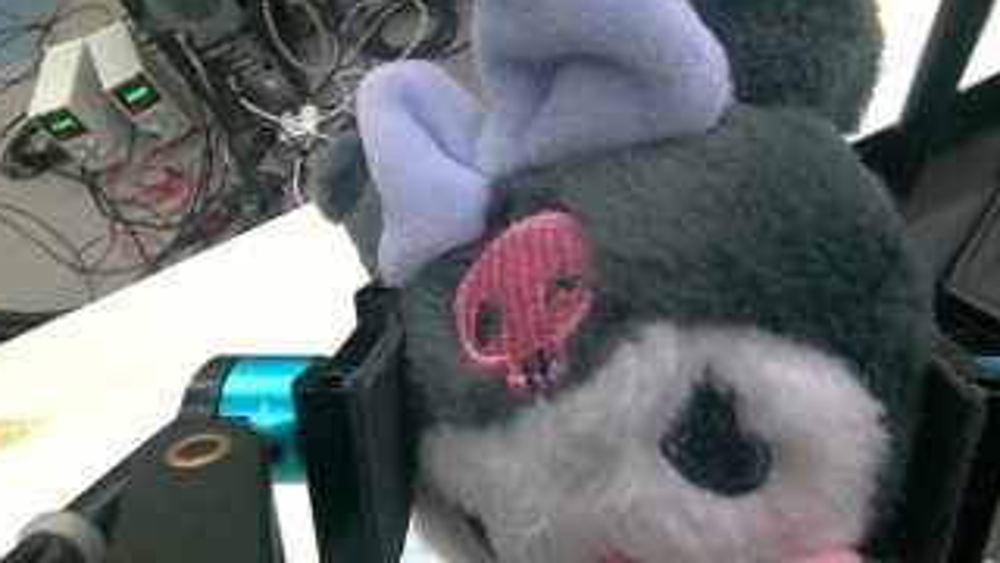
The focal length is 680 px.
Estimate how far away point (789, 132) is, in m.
0.081
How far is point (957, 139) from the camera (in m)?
0.230
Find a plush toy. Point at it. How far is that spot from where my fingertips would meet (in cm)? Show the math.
Where the fingertips would meet: at (626, 357), depth ≈ 11.4 cm
Plush toy: at (620, 220), depth ≈ 8.1 cm
Forward = object depth - fingertip depth = 8.1 - 11.4 = -3.3 cm
Right of the fingertips ≈ -0.3 cm
Down from the fingertips ≈ -1.8 cm
Total distance = √(forward² + right² + down²) = √((-3.3)² + (-0.3)² + (-1.8)²) = 3.8 cm
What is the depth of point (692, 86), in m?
0.081
